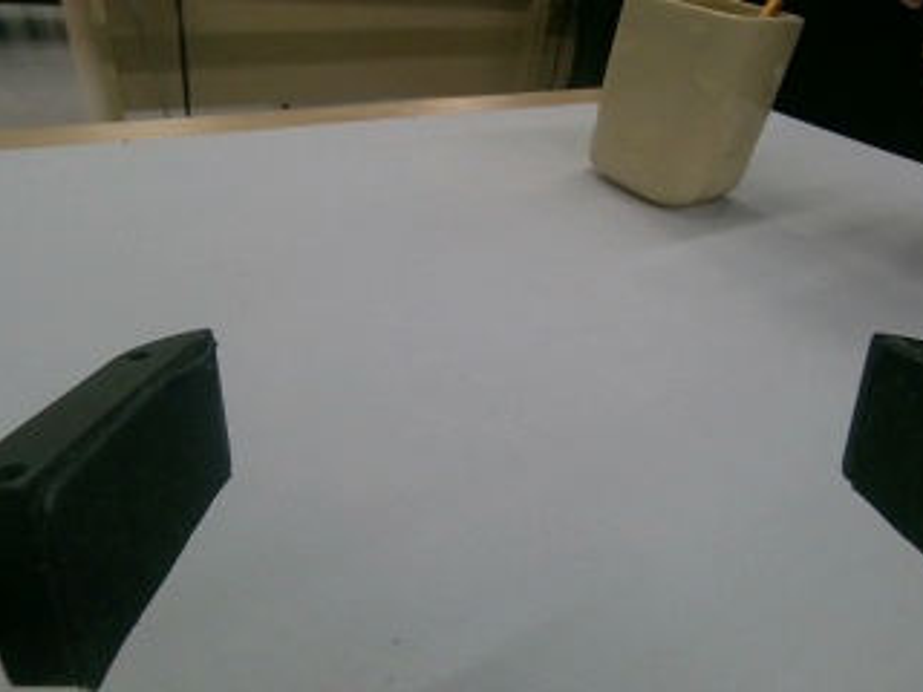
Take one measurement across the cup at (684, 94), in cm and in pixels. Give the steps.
True span ≈ 9.8 cm
Endpoints: (607, 72), (765, 117)
Span in pixels = √((765 - 607)² + (117 - 72)²) = 164 px
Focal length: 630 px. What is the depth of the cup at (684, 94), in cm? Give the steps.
Distance from the camera = focal length × true span / span in pixels = 630 × 9.8 / 164 = 37.6 cm
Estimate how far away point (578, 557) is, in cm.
17.4
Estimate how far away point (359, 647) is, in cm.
14.7
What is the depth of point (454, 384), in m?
0.228
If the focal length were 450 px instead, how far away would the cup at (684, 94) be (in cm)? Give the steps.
Distance from the camera = focal length × true span / span in pixels = 450 × 9.8 / 164 = 26.9 cm
